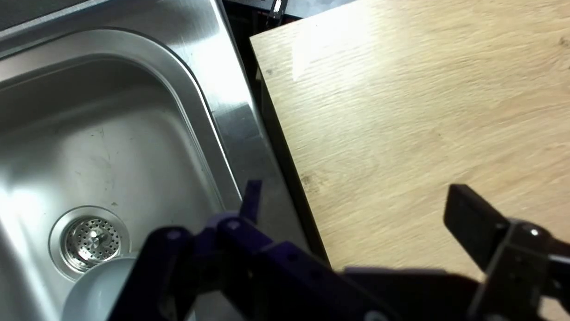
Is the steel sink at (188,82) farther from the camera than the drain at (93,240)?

no

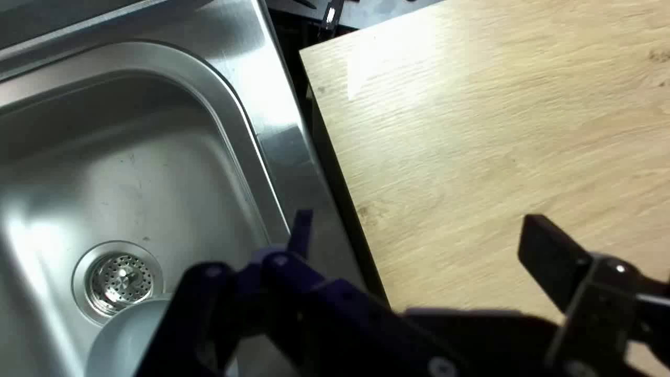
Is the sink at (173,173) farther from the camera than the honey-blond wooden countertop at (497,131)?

yes

